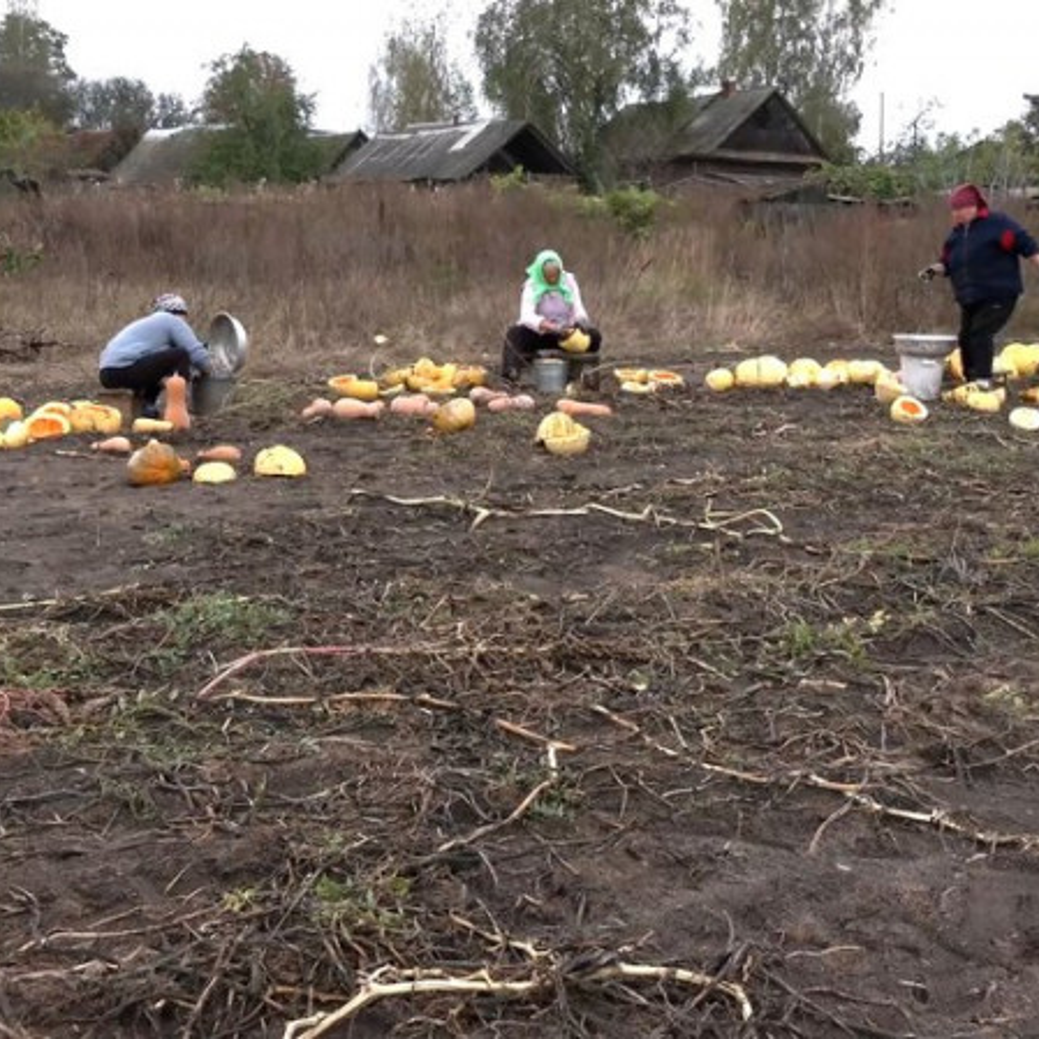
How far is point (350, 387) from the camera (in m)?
9.203
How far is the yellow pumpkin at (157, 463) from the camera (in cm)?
621.1
